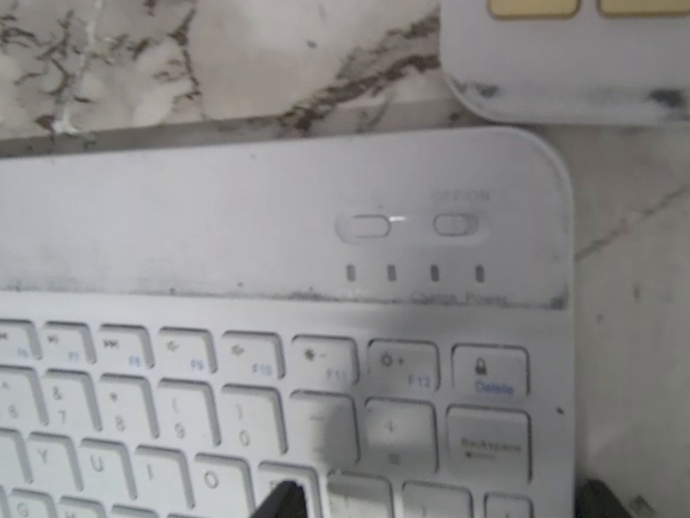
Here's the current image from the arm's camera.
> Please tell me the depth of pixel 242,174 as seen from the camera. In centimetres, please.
10 centimetres.
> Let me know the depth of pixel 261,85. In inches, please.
4 inches.
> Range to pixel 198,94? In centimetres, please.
10 centimetres.
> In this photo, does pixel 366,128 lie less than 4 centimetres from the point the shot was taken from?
No.
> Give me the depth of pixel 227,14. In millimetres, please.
97 millimetres.
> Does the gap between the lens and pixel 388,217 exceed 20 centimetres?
No.
